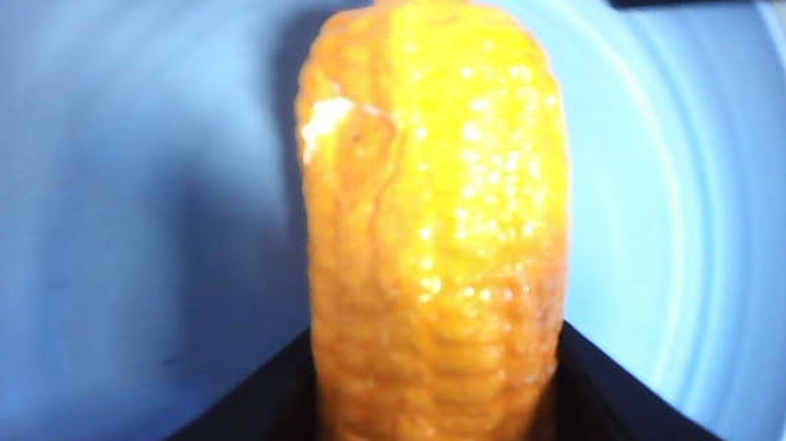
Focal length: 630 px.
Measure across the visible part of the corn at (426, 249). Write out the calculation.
Real size ~ 4.1 cm
Edge pixels: (308, 254), (566, 245)
Apparent size = sqrt((566 - 308)**2 + (254 - 245)**2) = 258 px
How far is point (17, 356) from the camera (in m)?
0.113
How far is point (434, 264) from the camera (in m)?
0.088
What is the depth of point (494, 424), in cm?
9.1
